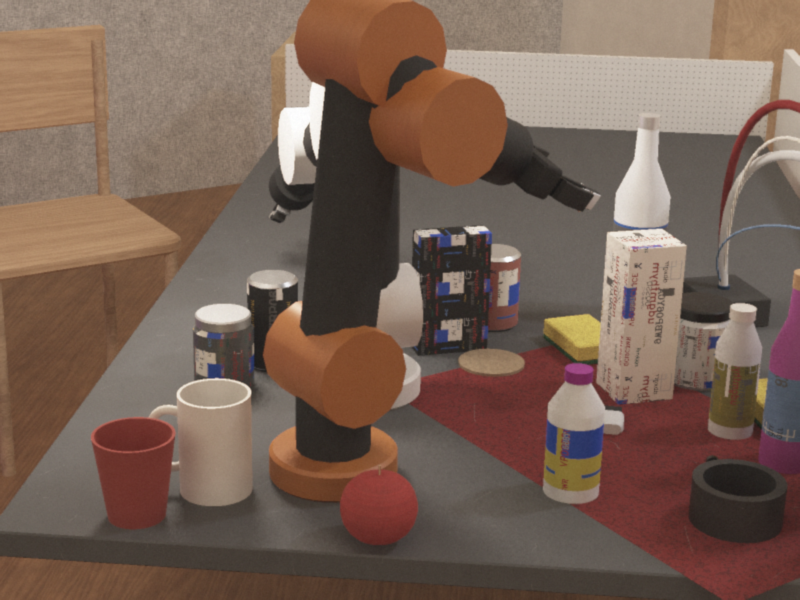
Q1. Which of the jar seen at (224, 344) and the cup seen at (134, 471) is at the front, depth-wise? Tell me briefly.
A1. Going with the cup.

Q2. Estimate the camera's range to the box seen at (453, 287). Report lengths in m. Tell me briefly.
A2. I'd estimate 1.94 m.

Q3. Checking: how far is the jar seen at (224, 344) from the spot at pixel (430, 280) (m)? Tell me briefly.
A3. Just about 0.30 m.

Q4. Of the spot at pixel (469, 6) and the spot at pixel (148, 495), which sits deeper in the scene? Tell me briefly.
A4. It's the spot at pixel (469, 6).

